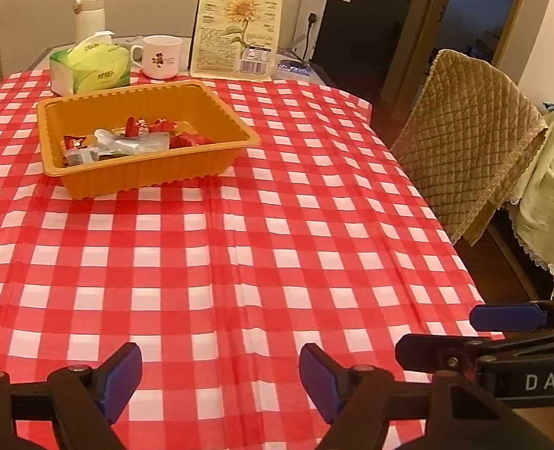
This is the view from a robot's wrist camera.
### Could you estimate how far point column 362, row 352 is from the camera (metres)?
0.370 m.

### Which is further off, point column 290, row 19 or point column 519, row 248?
Point column 519, row 248.

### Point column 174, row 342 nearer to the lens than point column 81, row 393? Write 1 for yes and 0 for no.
0

